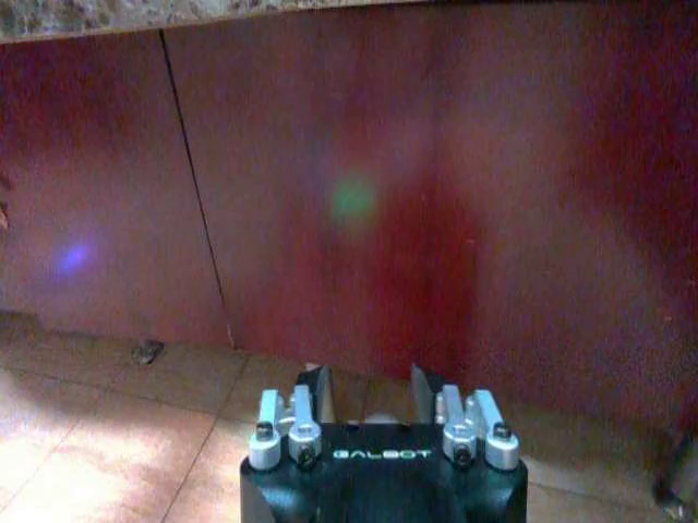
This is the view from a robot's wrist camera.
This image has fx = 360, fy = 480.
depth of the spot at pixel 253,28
14.1 in
